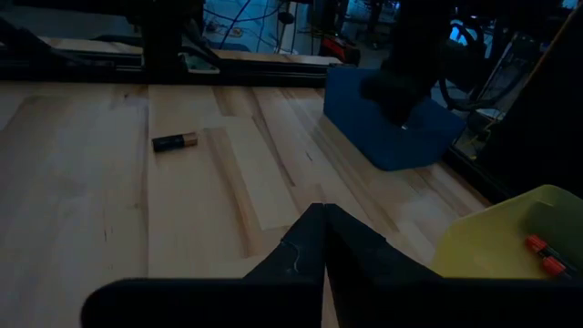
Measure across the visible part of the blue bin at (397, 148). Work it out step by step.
Physical size ~ 18.6 cm
Opposite edges: (325, 93), (442, 152)
Size in the image = sqrt((442 - 325)**2 + (152 - 93)**2) = 131 px
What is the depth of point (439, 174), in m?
0.39
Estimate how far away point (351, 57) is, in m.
2.48
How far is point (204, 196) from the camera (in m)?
0.28
